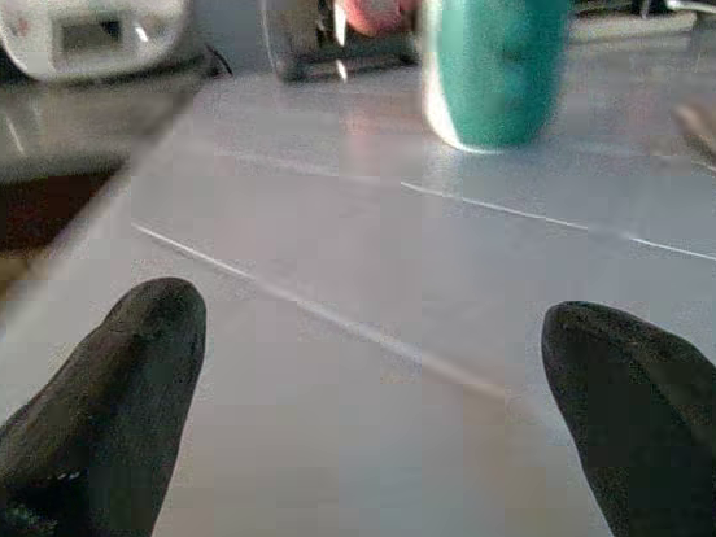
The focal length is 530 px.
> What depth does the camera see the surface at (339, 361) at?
From the lens, the surface at (339, 361) is about 6.2 inches away.
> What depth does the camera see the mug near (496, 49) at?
From the lens, the mug near (496, 49) is about 10.6 inches away.
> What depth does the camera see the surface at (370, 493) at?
From the lens, the surface at (370, 493) is about 4.4 inches away.
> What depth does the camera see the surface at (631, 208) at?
From the lens, the surface at (631, 208) is about 9.3 inches away.
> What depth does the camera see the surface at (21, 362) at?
From the lens, the surface at (21, 362) is about 6.7 inches away.
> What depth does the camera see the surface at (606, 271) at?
From the lens, the surface at (606, 271) is about 7.5 inches away.
